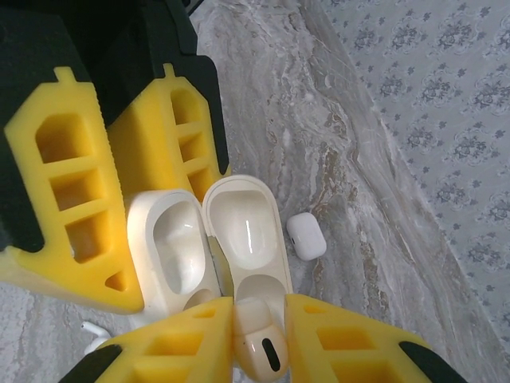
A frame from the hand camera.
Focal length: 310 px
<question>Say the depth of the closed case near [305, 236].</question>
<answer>around 391 millimeters</answer>
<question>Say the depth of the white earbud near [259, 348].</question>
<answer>around 83 millimeters</answer>
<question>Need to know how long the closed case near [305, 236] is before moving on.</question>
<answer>around 58 millimeters</answer>
